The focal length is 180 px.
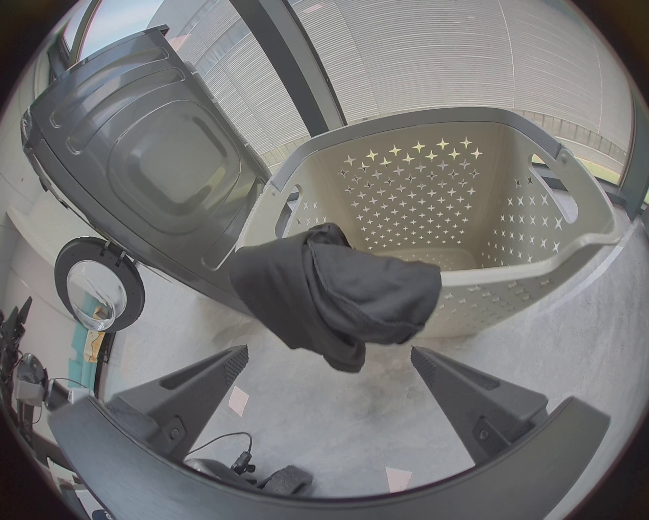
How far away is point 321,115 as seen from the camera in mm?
412

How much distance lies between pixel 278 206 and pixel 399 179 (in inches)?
8.93

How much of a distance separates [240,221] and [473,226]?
0.563m

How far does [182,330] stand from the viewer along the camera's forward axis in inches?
28.35

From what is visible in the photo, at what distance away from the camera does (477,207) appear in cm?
27.7

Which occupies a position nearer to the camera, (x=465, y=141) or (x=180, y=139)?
(x=465, y=141)

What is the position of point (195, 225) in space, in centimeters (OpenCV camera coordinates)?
(-27.8, -7.2, 31.9)

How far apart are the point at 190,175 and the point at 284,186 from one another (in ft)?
0.781

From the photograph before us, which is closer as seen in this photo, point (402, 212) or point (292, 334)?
point (292, 334)

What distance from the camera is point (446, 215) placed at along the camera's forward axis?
1.098 feet

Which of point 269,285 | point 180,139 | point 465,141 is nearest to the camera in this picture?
point 269,285

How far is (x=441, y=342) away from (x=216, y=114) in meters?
0.757

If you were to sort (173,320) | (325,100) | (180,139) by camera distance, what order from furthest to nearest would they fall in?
(173,320), (325,100), (180,139)

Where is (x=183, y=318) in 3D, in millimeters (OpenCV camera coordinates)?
(-771, 322, 765)

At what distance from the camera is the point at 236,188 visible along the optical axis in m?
0.405

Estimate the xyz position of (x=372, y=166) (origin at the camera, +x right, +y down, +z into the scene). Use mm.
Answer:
(85, -169, 292)

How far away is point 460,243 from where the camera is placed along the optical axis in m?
0.383

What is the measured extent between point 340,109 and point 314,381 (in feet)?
2.669

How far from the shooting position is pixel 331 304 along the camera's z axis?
0.371ft

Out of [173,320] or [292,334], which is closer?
[292,334]

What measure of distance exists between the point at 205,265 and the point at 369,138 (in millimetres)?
412

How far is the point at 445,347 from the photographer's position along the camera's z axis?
31.0 centimetres

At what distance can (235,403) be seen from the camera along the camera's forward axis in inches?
16.49
